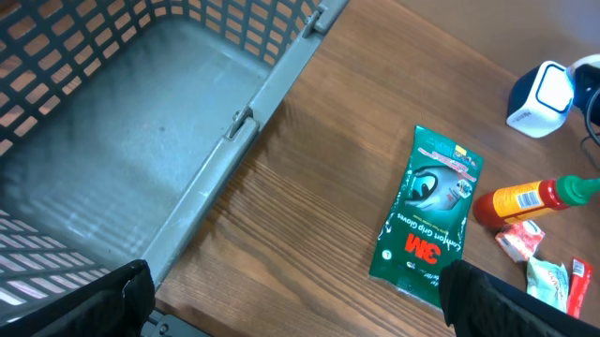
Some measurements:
Sorting detections by x descending, would the sauce bottle near (519, 202) come before or after an object sitting exactly at the image centre?
1. before 2. after
1. before
True or false: from the camera, it is false that the red packet near (519, 238) is right of the green pouch?
1. true 2. false
2. false
Does dragging the green pouch leftward take it away from the middle of the image?
1. yes 2. no
2. no
Which vertical edge of the picture, left or right, is nearest to the sauce bottle near (519, 202)?
1. right 2. left
1. right
From the middle of the image, which direction, right or left, should a sideways sweep go so that it reaches the border having never met the red packet near (519, 238)?
1. right 2. left
2. left
